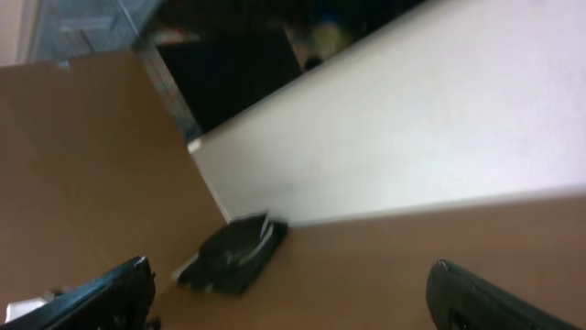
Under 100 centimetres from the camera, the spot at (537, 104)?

Yes.

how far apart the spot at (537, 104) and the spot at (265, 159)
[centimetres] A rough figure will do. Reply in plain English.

They're about 65 centimetres apart.

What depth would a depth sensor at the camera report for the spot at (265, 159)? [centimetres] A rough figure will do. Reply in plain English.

Close to 91 centimetres.

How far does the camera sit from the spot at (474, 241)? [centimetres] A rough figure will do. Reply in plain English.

Looks like 49 centimetres.

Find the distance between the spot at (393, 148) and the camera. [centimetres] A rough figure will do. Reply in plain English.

66 centimetres, roughly.

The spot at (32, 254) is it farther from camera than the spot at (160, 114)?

No.

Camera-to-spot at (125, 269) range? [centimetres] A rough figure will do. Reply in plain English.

It's roughly 8 centimetres from the lens.

